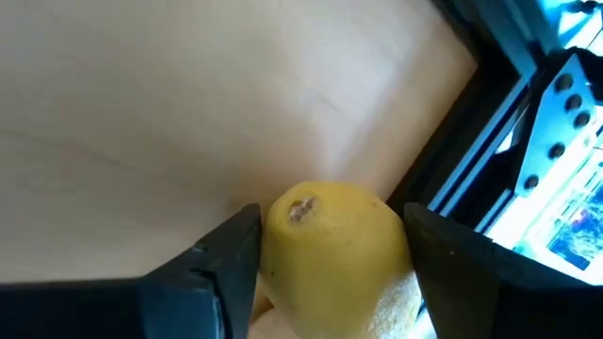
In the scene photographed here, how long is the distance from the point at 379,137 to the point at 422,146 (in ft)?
0.10

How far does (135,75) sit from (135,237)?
56 mm

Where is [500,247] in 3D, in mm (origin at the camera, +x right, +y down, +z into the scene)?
(47, 19, 71)

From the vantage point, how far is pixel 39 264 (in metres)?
0.10

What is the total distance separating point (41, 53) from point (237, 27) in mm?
49

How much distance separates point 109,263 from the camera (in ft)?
0.35

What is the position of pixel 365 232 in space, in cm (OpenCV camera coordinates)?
(1.8, 1.8, 8.7)

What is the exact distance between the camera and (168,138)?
0.10 meters

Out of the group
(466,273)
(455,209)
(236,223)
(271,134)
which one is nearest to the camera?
(466,273)

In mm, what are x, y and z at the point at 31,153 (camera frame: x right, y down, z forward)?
(-73, -4, 82)

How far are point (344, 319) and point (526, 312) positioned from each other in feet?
0.15

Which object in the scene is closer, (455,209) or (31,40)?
(31,40)

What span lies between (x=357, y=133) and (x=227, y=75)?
0.06 metres

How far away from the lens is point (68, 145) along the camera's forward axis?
0.09m

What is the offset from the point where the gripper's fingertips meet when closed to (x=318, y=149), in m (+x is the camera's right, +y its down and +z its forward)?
(-0.003, -0.026, 0.014)

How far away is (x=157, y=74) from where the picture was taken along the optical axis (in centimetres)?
8.6

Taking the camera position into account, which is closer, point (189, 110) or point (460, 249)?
point (460, 249)

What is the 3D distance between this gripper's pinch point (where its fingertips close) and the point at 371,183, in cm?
4.5

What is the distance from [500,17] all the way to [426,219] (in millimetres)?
86

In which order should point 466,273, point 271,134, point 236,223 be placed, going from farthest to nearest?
point 271,134
point 236,223
point 466,273

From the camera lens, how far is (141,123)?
0.09m

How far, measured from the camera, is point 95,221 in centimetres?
9.7

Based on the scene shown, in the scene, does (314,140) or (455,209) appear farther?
(455,209)

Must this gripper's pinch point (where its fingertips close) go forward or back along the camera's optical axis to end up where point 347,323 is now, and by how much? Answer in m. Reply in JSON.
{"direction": "back", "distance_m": 0.025}

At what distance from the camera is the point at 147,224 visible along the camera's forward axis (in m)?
0.11

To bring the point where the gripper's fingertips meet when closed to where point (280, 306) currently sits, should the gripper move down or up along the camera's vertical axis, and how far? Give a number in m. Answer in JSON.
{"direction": "down", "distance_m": 0.024}

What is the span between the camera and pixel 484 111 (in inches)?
5.47
